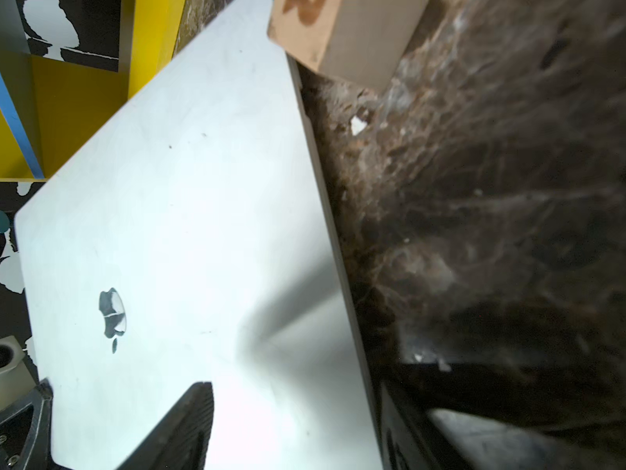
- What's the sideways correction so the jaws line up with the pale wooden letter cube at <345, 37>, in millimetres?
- 13 mm to the right.
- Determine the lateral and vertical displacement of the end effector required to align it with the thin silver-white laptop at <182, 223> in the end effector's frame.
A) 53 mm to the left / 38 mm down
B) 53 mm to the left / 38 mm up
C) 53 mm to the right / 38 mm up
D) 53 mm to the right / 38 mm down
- B) 53 mm to the left / 38 mm up
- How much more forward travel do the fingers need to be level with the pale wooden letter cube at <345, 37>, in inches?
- 0.7 in.
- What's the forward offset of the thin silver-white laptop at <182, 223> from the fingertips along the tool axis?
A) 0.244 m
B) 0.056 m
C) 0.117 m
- B) 0.056 m
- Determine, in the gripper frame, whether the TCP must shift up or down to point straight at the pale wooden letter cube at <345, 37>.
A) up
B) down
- A) up
